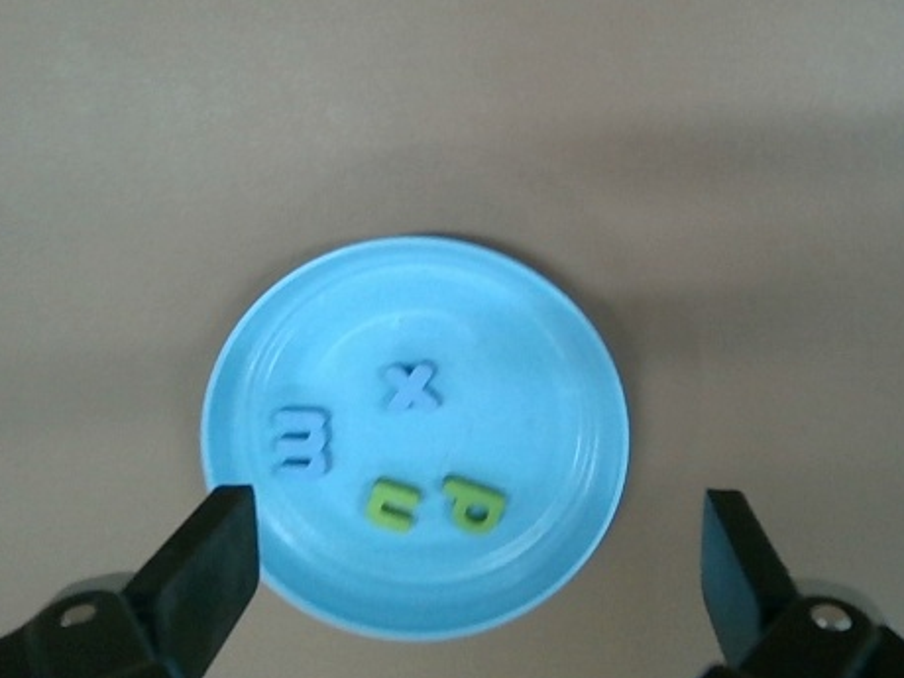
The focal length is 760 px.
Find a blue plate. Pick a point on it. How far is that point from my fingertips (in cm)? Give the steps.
Where the fingertips would meet: at (479, 532), depth ≈ 16.4 cm
Blue plate: at (417, 403), depth ≈ 36.9 cm
Ahead = object depth - fingertip depth = 36.9 - 16.4 = 20.5 cm
Right of the fingertips ≈ -4.3 cm
Down from the fingertips ≈ 1.5 cm
Straight-line distance = √(ahead² + right² + down²) = √(20.5² + (-4.3)² + 1.5²) = 21.0 cm
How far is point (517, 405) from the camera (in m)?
0.378
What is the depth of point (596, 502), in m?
0.370
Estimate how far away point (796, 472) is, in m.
0.394
